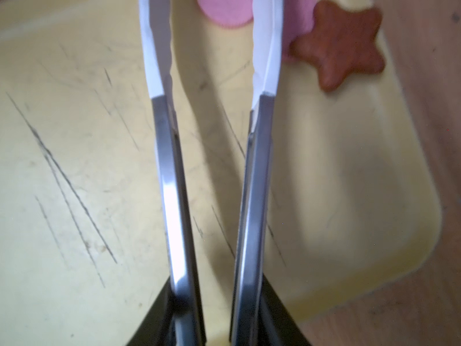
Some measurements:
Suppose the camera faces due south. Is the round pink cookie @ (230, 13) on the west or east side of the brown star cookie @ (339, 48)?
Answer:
east
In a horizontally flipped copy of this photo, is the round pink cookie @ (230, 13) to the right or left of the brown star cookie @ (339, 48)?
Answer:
right
